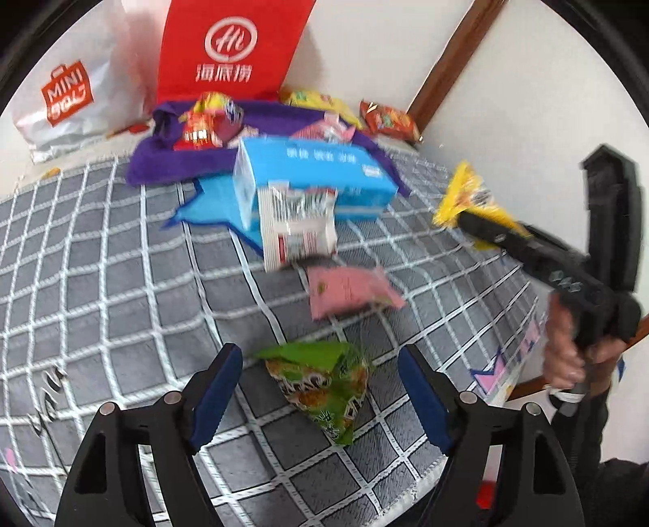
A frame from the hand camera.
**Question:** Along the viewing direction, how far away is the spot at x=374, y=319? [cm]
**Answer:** 19.6 cm

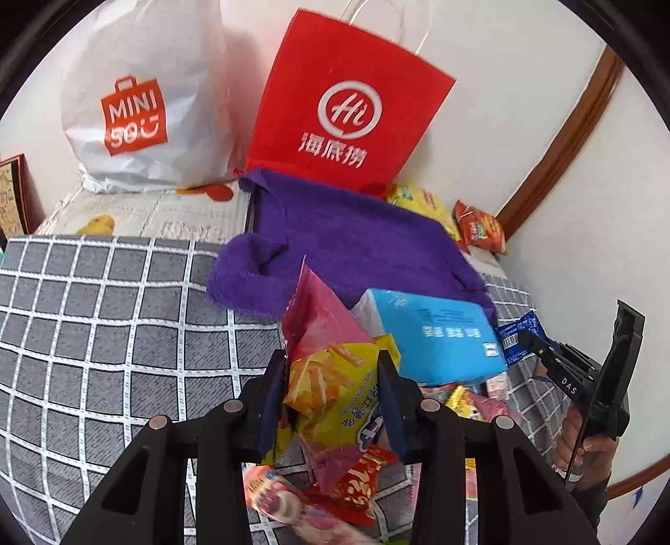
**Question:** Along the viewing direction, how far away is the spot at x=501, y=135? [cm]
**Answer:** 41.1 cm

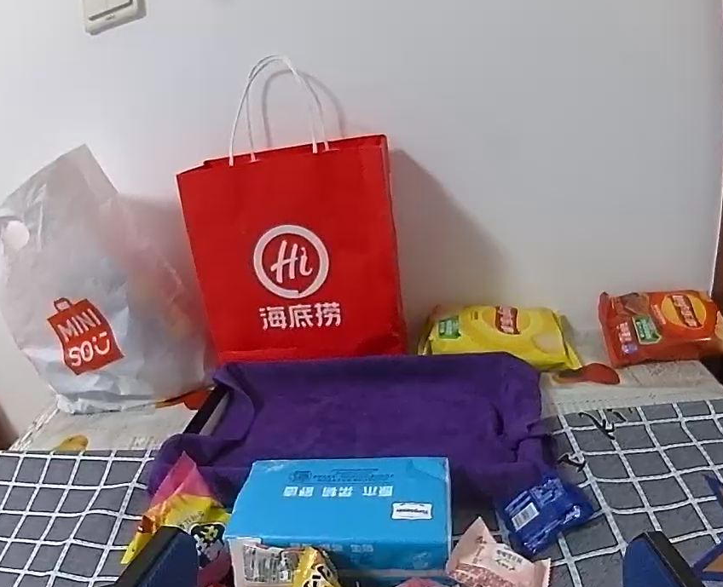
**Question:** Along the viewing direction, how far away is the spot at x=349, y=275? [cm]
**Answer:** 57.1 cm

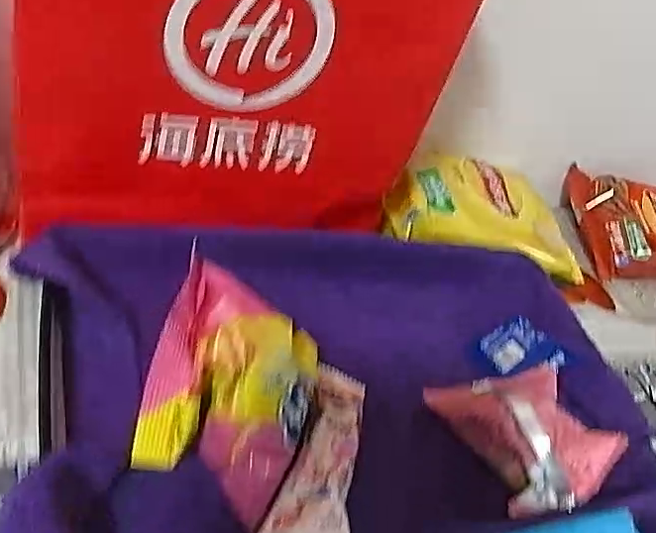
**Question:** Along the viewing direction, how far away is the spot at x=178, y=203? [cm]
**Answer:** 33.9 cm

